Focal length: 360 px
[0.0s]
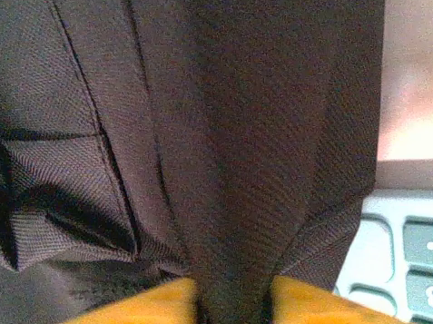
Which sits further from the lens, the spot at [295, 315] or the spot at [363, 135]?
spot at [363, 135]
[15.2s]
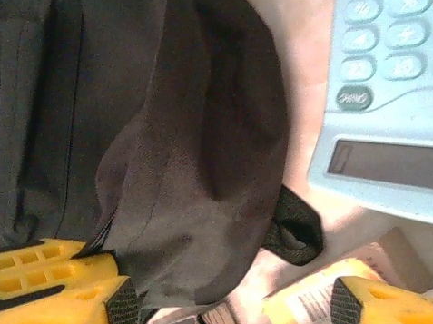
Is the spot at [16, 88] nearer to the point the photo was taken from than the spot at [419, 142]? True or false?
false
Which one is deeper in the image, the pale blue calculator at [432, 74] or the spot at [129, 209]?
spot at [129, 209]
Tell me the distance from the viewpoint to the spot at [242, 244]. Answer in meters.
0.225
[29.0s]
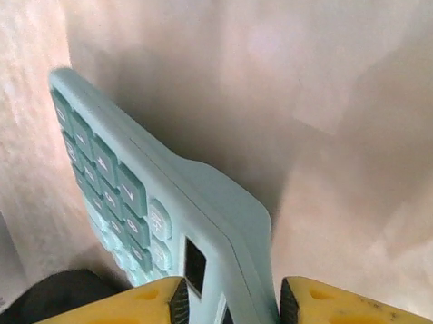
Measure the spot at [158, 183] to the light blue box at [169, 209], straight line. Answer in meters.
0.008
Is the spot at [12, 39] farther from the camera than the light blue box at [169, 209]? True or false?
true
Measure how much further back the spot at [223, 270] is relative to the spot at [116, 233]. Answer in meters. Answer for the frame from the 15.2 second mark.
0.056
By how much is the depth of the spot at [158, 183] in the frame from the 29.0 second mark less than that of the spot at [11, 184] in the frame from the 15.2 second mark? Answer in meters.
0.183
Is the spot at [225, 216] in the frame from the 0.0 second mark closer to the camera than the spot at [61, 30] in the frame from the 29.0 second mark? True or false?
true
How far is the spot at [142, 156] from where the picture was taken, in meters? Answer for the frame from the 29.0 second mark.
0.112
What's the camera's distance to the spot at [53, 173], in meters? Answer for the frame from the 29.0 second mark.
0.268
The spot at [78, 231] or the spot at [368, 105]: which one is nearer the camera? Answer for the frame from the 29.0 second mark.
spot at [368, 105]
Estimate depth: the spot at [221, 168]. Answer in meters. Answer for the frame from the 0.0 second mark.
0.082
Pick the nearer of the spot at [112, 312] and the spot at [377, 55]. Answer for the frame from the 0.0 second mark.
spot at [112, 312]
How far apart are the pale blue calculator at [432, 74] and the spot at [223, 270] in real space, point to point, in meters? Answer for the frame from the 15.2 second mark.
0.169
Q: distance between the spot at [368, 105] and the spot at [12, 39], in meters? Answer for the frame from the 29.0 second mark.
0.205
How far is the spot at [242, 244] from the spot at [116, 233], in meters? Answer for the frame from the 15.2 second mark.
0.081
